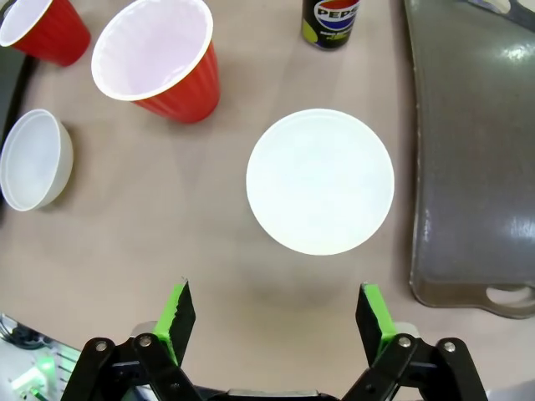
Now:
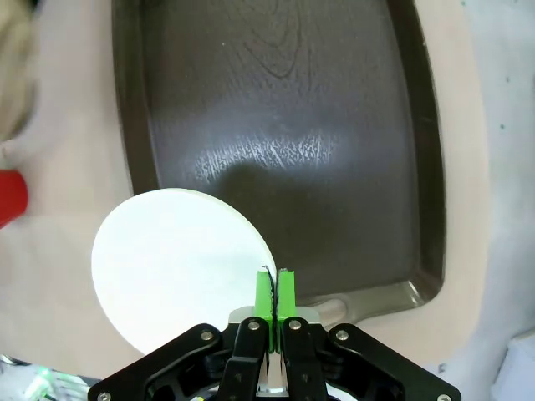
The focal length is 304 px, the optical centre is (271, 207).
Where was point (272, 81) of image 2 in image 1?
[510, 95]
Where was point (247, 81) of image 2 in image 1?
[495, 87]
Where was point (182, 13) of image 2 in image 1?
[447, 17]
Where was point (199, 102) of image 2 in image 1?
[464, 86]
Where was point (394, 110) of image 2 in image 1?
out of view
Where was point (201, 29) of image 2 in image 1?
[463, 36]
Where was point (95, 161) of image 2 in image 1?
[351, 95]
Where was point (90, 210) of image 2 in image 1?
hidden
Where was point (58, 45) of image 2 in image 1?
out of view
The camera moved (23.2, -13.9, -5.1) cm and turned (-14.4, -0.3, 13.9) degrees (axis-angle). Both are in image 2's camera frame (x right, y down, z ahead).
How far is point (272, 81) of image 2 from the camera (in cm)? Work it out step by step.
Match in image 1: (510, 95)
Lens distortion: too large to triangulate
Depth by eye ≈ 26.0 cm
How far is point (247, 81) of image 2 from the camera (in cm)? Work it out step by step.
Match in image 1: (495, 87)
Lens distortion: too large to triangulate
Depth by eye ≈ 26.1 cm
